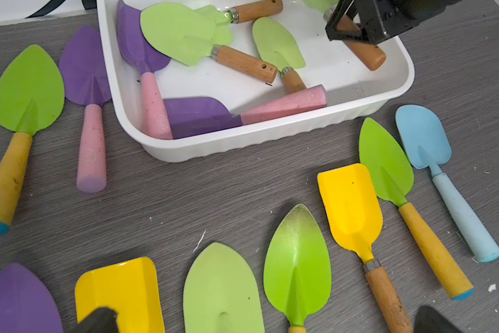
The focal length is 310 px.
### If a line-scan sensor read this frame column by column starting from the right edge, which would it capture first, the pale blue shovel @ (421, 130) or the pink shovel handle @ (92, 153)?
The pale blue shovel.

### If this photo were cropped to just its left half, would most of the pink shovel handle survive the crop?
Yes.

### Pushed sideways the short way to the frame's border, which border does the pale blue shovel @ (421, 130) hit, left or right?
Right.

